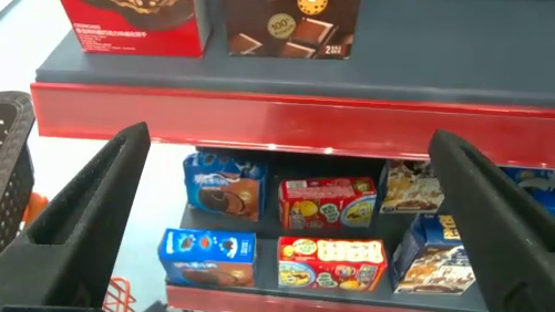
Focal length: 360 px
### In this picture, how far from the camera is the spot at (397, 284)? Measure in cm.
54.3

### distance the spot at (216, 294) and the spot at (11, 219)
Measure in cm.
33.2

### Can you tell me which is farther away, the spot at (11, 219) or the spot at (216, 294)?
spot at (216, 294)

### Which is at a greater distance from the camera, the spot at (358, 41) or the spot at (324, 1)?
spot at (358, 41)

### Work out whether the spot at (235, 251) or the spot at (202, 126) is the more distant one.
spot at (235, 251)

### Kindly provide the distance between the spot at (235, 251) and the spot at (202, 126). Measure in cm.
30.5

